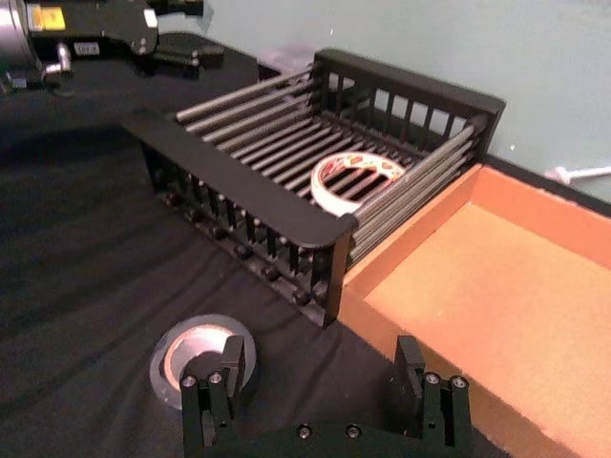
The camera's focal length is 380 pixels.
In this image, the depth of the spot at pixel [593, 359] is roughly 24 centimeters.
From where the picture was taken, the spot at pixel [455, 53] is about 43 centimeters away.
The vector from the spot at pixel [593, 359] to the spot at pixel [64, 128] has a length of 58 centimeters.
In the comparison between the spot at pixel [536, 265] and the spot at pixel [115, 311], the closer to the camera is the spot at pixel [115, 311].
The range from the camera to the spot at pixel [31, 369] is 23 centimeters.
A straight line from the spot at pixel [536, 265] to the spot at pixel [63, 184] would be 45 centimeters long.
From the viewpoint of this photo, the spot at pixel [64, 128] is 47 centimeters away.
